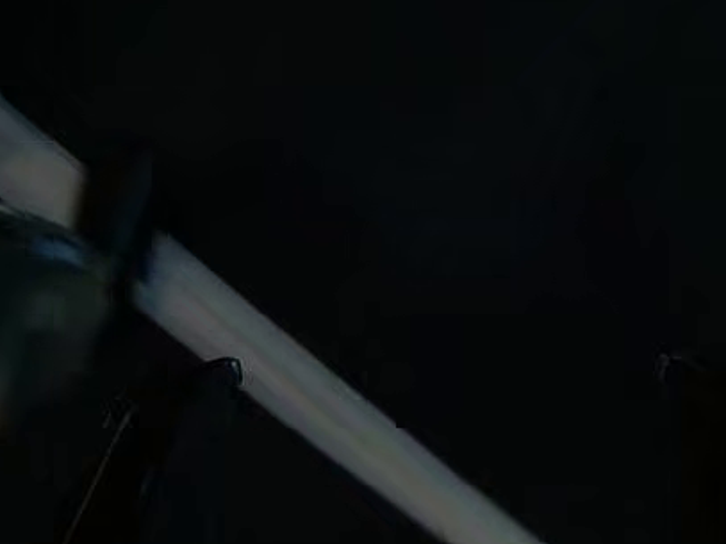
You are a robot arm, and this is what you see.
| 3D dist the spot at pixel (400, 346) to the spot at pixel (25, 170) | 10.3 inches. |
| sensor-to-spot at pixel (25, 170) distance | 15.9 inches. |
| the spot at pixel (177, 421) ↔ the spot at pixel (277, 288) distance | 15.7 inches. |
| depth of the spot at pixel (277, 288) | 19.0 inches. |
